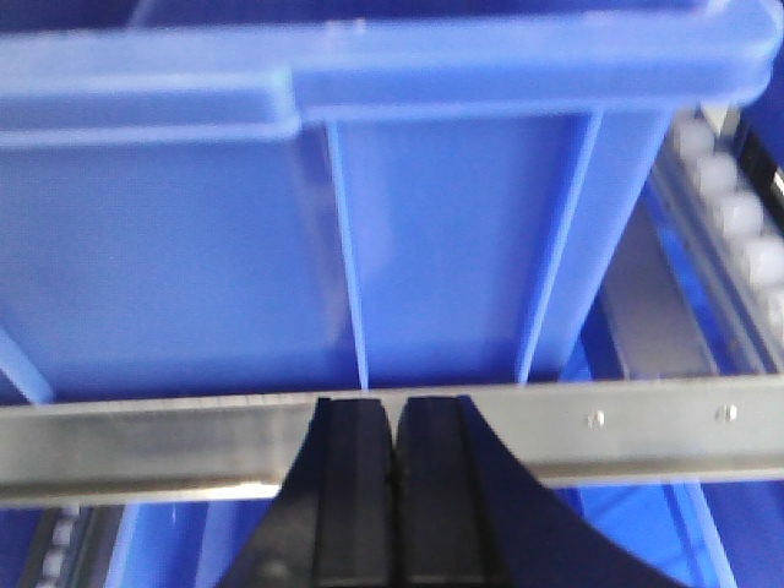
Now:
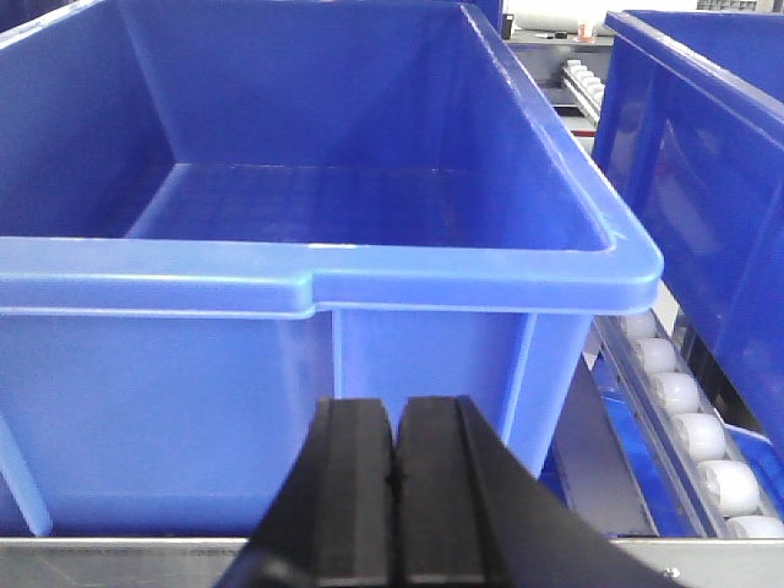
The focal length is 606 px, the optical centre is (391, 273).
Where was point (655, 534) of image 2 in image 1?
[714, 374]
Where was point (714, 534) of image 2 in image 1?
[774, 369]
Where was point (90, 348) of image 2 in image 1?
[26, 190]
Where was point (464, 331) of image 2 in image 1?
[503, 143]
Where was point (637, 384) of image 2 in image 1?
[691, 209]
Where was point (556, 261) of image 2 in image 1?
[635, 31]
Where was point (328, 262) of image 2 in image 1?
[313, 50]
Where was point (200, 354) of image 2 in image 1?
[166, 191]
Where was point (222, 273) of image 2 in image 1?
[166, 73]
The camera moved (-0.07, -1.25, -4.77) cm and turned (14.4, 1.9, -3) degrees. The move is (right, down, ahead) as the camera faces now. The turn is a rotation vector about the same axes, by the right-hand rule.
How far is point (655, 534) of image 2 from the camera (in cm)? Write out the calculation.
Match in image 1: (714, 374)
Lens distortion: small
With the camera's turn undone = (714, 374) rotated by (-14.4, -1.9, 3) degrees = (703, 556)
Disparity in x = 703 - 655 = 48 px
Pixels from centre = 703 - 391 = 312 px
Depth = (focal length · move right - pixels from centre · move ahead) / disparity = (606 · (-0.07) - 312 · (-4.77)) / 48 = (-42.42 - (-1488.24)) / 48 = 1445.82 / 48 = 30.1 cm
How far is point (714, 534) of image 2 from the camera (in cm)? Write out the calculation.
Match in image 1: (774, 369)
Lens distortion: small
With the camera's turn undone = (774, 369) rotated by (-14.4, -1.9, 3) degrees = (765, 553)
Disparity in x = 765 - 714 = 51 px
Pixels from centre = 765 - 391 = 374 px
Depth = (focal length · move right - pixels from centre · move ahead) / disparity = (606 · (-0.07) - 374 · (-4.77)) / 51 = (-42.42 - (-1783.98)) / 51 = 1741.56 / 51 = 34.1 cm
